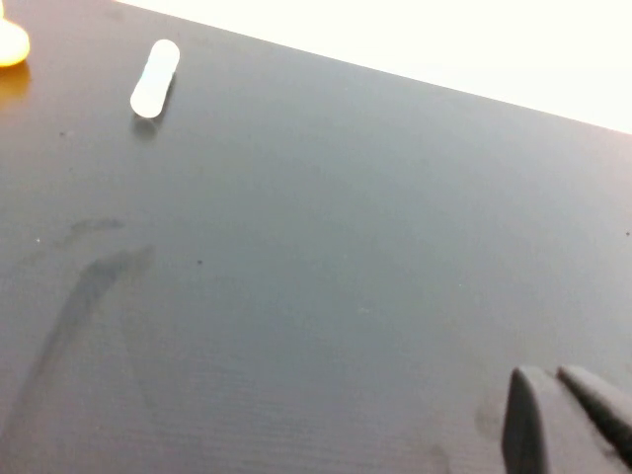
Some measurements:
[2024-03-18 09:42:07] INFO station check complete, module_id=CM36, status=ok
Q1. Find the distance between the surface at <27, 68> and the white glue stick near <155, 78>. Roughly is fine.
A1. 9 cm

Q2. Please tell me the depth of the surface at <33, 30> as seen from the camera. Roughly is fine.
A2. 47 cm

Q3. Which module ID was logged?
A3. CM36

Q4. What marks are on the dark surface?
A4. It has faint darker smudges or streaks on the left and a few tiny specks.

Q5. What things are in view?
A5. A dark tabletop, a white rod-like object, part of a yellow object, and gripper tips

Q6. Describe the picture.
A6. A gripper's tips show at the lower right over a mostly empty dark tabletop, with a white rounded rod and part of a yellow object at the upper left.

Q7. Estimate the camera's range to the white glue stick near <155, 78>. Roughly is fine.
A7. 44 cm

Q8. Can you tell how far the black table near <316, 258> is from the camera? Roughly is fine.
A8. 35 cm

